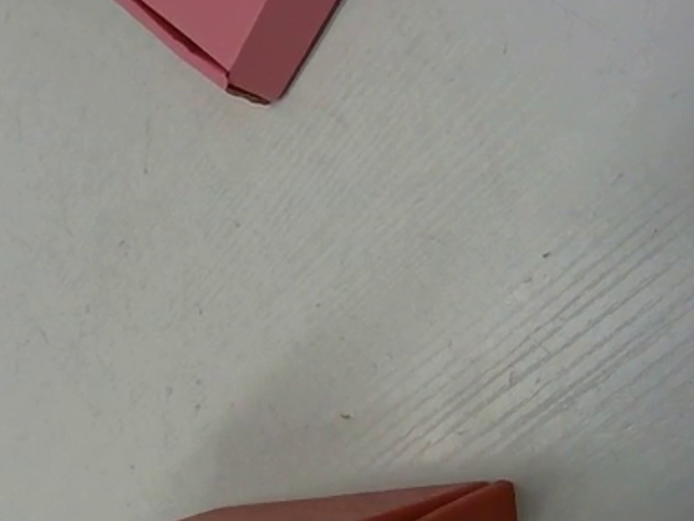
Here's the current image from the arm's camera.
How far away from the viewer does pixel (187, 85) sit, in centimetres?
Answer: 28.0 cm.
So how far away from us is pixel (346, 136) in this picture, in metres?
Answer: 0.240 m.
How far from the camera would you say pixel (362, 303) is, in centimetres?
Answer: 23.4 cm.
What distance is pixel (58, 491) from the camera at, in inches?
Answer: 12.4 in.
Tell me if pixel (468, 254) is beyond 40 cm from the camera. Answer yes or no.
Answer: No.
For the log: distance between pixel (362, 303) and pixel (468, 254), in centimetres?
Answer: 4.0 cm.
